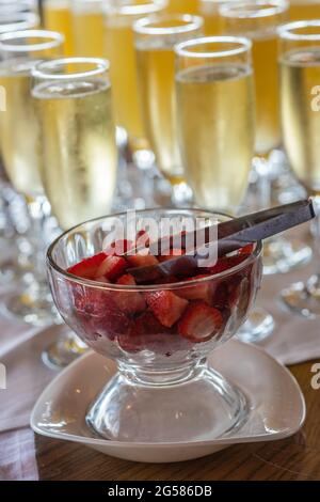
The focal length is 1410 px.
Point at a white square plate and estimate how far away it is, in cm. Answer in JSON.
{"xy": [227, 360], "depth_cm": 81.5}
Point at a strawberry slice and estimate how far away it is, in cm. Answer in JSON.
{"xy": [200, 322], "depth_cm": 72.7}
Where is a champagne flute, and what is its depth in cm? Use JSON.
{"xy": [75, 152], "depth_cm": 92.6}
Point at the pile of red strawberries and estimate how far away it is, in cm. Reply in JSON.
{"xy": [157, 301], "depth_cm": 71.9}
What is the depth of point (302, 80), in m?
0.93
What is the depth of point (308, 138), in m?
0.93
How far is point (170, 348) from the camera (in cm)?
73.6
